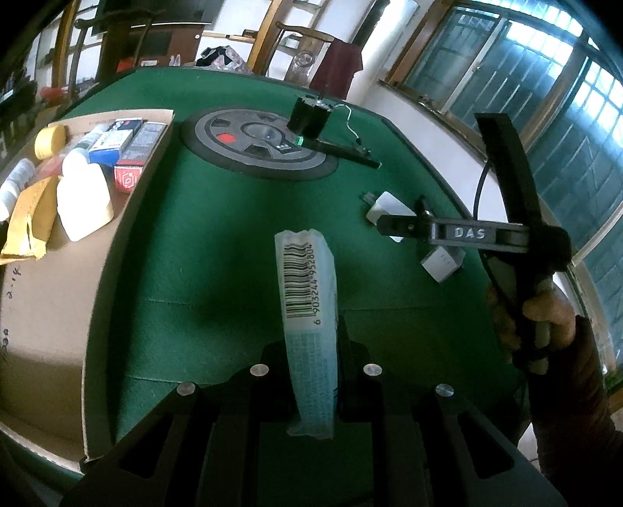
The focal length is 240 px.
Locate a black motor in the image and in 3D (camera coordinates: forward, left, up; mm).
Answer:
[310,115], at (302, 3, 219)

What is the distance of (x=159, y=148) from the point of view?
0.164m

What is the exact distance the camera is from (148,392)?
92mm

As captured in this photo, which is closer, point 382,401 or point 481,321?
point 382,401

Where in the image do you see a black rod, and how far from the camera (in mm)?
(343, 150), 324 mm

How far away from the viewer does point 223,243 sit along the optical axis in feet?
0.548

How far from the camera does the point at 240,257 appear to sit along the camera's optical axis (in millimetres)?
165

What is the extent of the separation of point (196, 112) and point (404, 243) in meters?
0.346

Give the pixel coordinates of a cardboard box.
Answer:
[47, 293]

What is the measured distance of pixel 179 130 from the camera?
9.17 inches

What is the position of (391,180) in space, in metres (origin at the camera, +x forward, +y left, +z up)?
(0.353, -0.128, 0.136)

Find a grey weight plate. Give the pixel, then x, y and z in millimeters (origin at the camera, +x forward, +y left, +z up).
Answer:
(257,144), at (268, 68, 151)

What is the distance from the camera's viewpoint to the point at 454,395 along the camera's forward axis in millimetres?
62

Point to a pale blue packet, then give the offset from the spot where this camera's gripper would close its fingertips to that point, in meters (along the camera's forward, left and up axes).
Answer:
(306, 281), offset (-0.052, 0.002, 0.029)

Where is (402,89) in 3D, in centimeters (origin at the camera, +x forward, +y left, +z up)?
(143.0, -72.3, 139.6)

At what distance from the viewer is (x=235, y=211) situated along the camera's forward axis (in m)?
0.189

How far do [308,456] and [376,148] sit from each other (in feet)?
1.597

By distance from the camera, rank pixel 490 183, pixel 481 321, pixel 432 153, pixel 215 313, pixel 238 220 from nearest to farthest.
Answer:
pixel 215 313 → pixel 238 220 → pixel 481 321 → pixel 490 183 → pixel 432 153

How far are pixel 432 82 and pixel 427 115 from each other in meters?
0.444

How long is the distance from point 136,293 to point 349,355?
12.9 centimetres

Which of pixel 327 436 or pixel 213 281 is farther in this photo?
pixel 213 281

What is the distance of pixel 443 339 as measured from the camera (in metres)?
0.195
